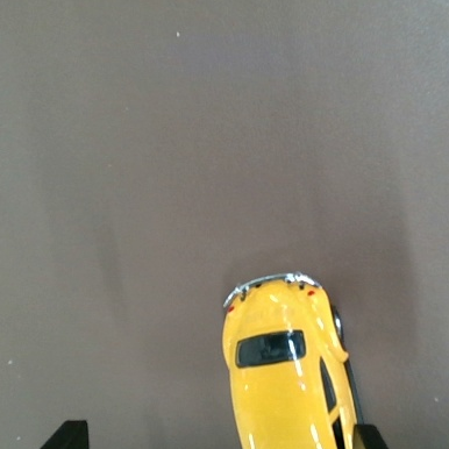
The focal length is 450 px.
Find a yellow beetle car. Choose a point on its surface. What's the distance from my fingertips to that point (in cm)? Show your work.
Where the fingertips would meet: pixel (224, 433), depth ≈ 16.4 cm
Yellow beetle car: pixel (286, 355), depth ≈ 16.2 cm
Ahead = object depth - fingertip depth = 16.2 - 16.4 = -0.2 cm
Right of the fingertips ≈ 2.3 cm
Down from the fingertips ≈ -2.9 cm
Straight-line distance = √(ahead² + right² + down²) = √((-0.2)² + 2.3² + (-2.9)²) = 3.7 cm
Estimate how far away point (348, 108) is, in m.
0.169
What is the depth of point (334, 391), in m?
0.165
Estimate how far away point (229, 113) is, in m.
0.183
